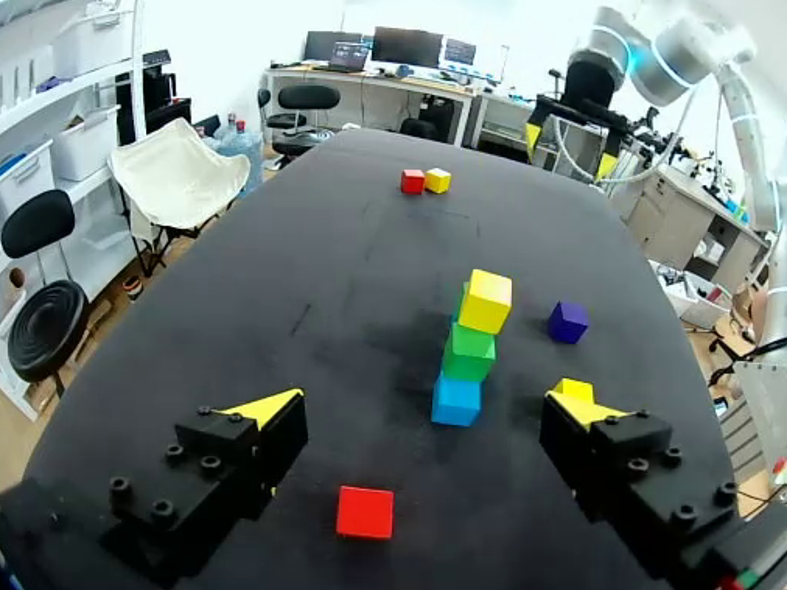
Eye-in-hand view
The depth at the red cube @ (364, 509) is 6 inches.
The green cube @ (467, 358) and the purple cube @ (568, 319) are 6 inches apart.
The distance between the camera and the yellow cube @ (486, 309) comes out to 9 inches.
